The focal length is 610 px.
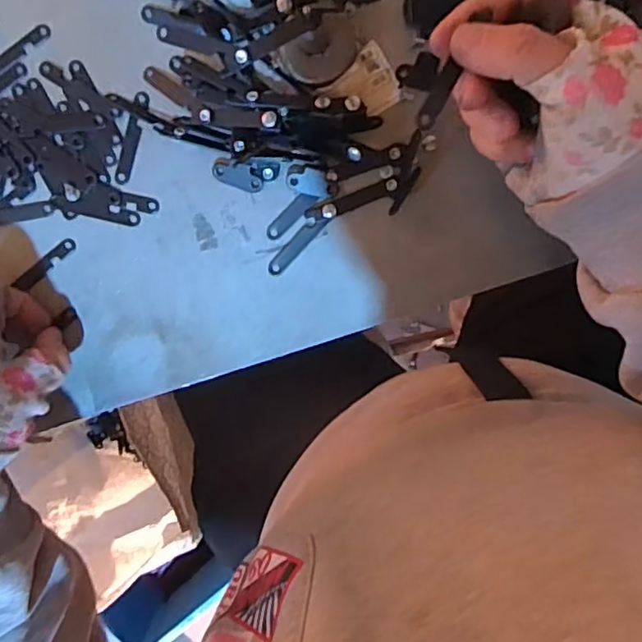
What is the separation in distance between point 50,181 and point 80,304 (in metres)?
0.072

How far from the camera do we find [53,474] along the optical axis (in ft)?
2.254

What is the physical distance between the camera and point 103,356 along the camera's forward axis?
0.365m

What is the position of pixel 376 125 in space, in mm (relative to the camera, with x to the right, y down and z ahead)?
(30, -106, 329)

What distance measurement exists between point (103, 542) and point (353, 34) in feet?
1.763

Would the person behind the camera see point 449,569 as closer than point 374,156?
Yes

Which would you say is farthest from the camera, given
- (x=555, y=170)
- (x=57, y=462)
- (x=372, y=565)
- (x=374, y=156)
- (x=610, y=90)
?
(x=57, y=462)

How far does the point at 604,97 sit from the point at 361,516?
22.3 cm

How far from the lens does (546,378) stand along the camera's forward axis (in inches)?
17.96

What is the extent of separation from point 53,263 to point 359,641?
0.260m

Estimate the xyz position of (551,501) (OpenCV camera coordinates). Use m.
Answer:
(0.106, 0.083, 0.280)

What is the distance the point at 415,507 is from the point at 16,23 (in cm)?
34.2

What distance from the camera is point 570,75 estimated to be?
0.229 meters

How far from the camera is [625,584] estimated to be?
22.9 cm

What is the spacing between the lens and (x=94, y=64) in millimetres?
341

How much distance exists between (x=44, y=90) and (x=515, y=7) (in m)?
0.254

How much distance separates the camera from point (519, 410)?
38.7 cm

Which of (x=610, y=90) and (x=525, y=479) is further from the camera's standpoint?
(x=525, y=479)

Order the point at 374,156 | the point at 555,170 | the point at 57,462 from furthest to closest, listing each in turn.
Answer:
the point at 57,462, the point at 374,156, the point at 555,170

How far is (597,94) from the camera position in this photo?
0.749ft

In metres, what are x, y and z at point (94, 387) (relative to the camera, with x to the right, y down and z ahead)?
(-0.137, 0.040, 0.367)

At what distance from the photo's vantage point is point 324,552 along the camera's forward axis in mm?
300

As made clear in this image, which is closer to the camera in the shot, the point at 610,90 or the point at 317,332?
the point at 610,90
